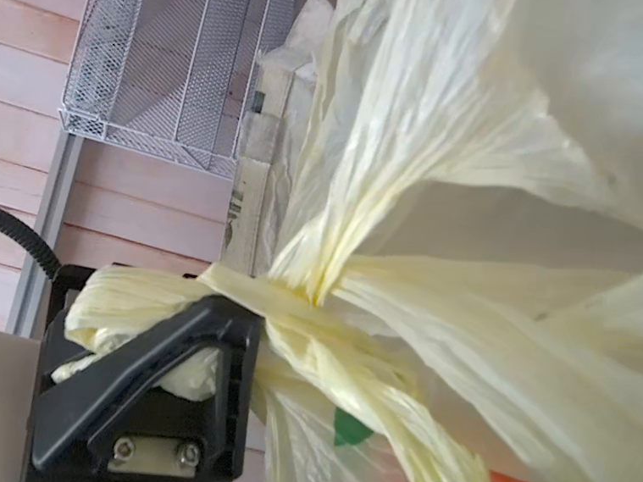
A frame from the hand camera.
Question: What depth does the camera see the point at (201, 210) at? Reply in plain English.
Answer: The estimated depth of the point at (201, 210) from the camera is 725mm.

Question: Is the point at (213, 332) nearer to the point the photo was taken from than the point at (448, 20)? Return a boolean.
Answer: False

Question: does the point at (420, 49) sit further than 200mm away from the lens
Return a boolean.
Answer: False

Question: Depth estimate for the point at (358, 262), please. Reply in plain English.
Answer: The point at (358, 262) lies at roughly 124mm from the camera.

Question: Please estimate how far the point at (201, 210) lies from the point at (1, 2). Reply in plain English.
Answer: From the point at (201, 210) to the point at (1, 2) it is 355mm.

